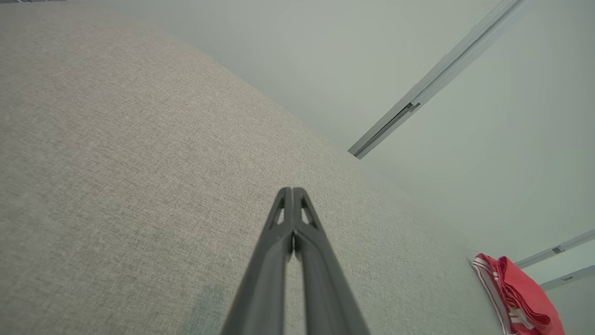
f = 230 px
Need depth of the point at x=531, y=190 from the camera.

81.5 cm

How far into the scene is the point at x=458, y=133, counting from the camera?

72.5 cm

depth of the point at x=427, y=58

60.5 cm

